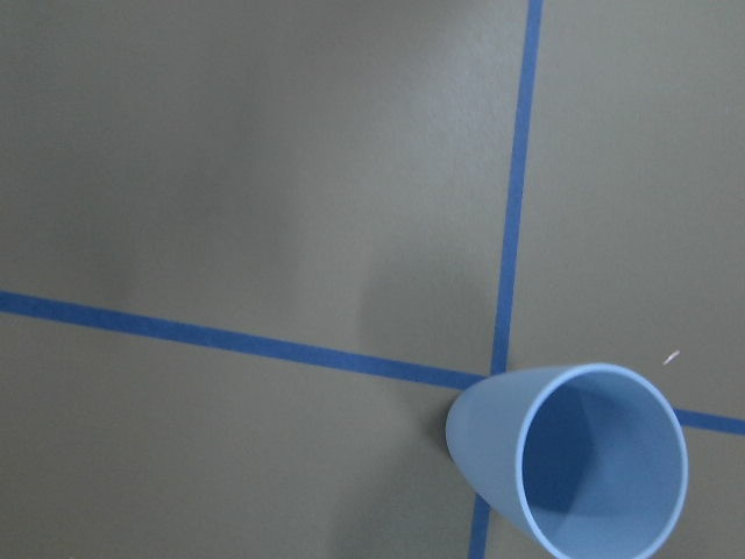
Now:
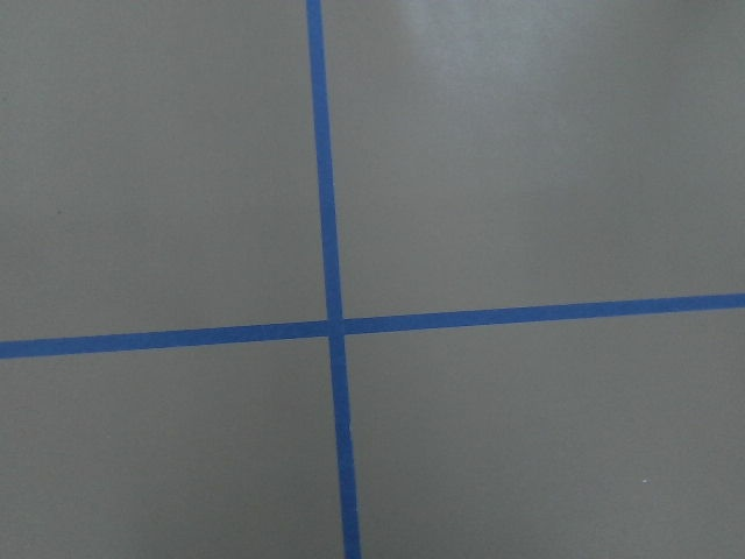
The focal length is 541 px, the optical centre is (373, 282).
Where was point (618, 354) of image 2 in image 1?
[98, 380]
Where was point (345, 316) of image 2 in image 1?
out of view
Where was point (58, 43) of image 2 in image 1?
out of view
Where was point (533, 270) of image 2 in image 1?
[15, 243]
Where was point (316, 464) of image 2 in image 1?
out of view
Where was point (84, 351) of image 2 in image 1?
out of view
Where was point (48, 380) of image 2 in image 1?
out of view
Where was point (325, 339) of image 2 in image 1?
out of view
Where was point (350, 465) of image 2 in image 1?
out of view
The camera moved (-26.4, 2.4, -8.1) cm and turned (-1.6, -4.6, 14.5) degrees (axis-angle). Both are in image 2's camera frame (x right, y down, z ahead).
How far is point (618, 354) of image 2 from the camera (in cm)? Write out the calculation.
Match in image 1: (98, 380)
Lens distortion: small
Without the rotation = (98, 380) rotated by (1.6, 4.6, -14.5) degrees = (181, 419)
Parallax in x = 181 - 618 = -437 px
Pixels from centre = 181 - 373 = -192 px
Depth = (focal length × move right - pixels from centre × move ahead) / parallax = (541 × (-26.4) - (-192) × (-8.1)) / (-437) = (-14282.4 - 1555.2) / (-437) = -15837.6 / (-437) = 36.2 cm
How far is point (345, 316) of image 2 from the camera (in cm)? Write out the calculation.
Match in image 1: out of view, so can't triangulate
Estimated depth ≈ 34.5 cm
